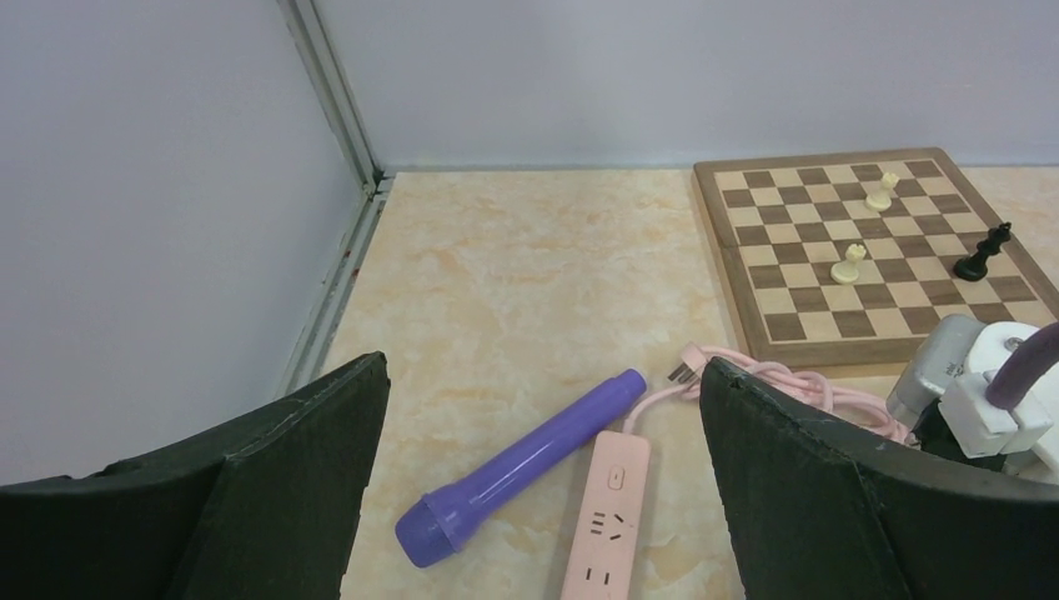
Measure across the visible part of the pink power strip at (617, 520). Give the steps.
Actual span ≈ 4.3 cm
Edge pixels: (580, 513), (639, 525)
Span in the image = sqrt((639 - 580)^2 + (525 - 513)^2) = 60 px
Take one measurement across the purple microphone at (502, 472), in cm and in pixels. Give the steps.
Actual span ≈ 22.7 cm
Edge pixels: (406, 552), (626, 370)
Span in the image = sqrt((626 - 406)^2 + (552 - 370)^2) = 286 px
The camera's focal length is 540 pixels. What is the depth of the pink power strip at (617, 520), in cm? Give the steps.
Depth = focal length * actual span / span in the image = 540 * 4.3 / 60 = 38.7 cm
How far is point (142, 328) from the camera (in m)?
0.406
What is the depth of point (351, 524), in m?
0.124
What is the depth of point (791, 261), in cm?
53.7
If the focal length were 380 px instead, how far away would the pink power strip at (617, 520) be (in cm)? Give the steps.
Depth = focal length * actual span / span in the image = 380 * 4.3 / 60 = 27.2 cm
